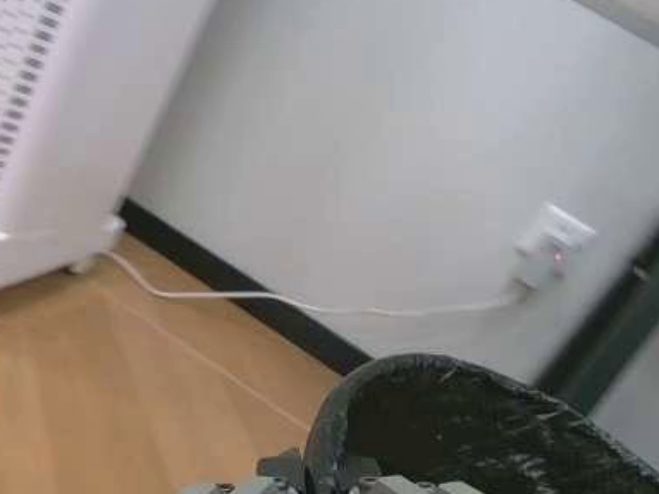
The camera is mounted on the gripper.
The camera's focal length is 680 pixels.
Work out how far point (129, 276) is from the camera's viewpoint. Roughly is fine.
The camera is 44 in from point (129, 276).

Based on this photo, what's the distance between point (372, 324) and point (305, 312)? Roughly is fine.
approx 5 in

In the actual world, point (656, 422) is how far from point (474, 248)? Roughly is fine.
Close to 16 in.

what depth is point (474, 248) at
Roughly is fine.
Close to 45 in.

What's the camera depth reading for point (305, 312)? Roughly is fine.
Estimated at 48 in.

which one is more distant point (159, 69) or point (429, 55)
Farther: point (429, 55)

